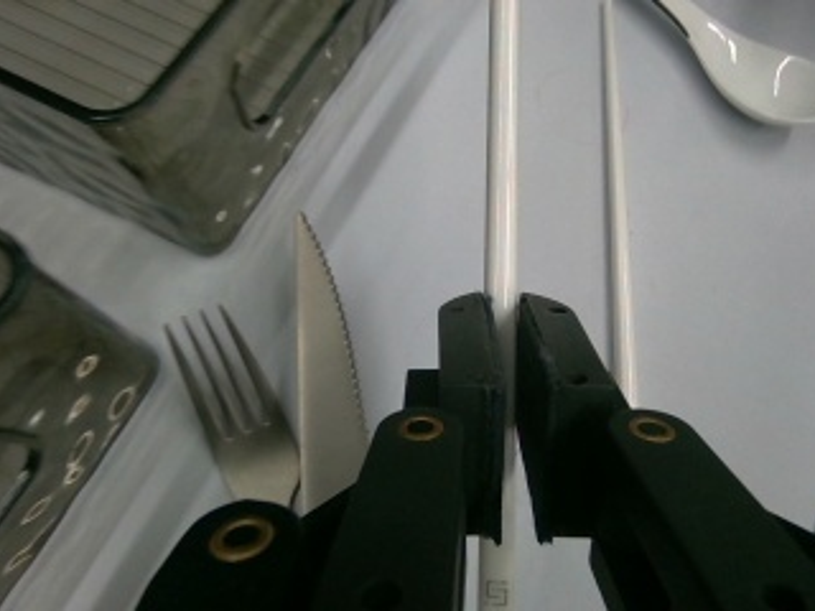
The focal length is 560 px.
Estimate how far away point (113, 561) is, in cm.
16.0
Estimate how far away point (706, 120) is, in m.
0.236
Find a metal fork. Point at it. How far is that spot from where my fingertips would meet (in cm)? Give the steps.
Where the fingertips would meet: at (500, 342), depth: about 11.4 cm
Metal fork: at (238, 406), depth: about 17.7 cm
Ahead = object depth - fingertip depth = 17.7 - 11.4 = 6.3 cm
Right of the fingertips: about -7.9 cm
Down from the fingertips: about 2.5 cm
Distance = sqrt(ahead^2 + right^2 + down^2) = sqrt(6.3^2 + (-7.9)^2 + 2.5^2) = 10.4 cm
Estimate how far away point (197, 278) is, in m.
0.189
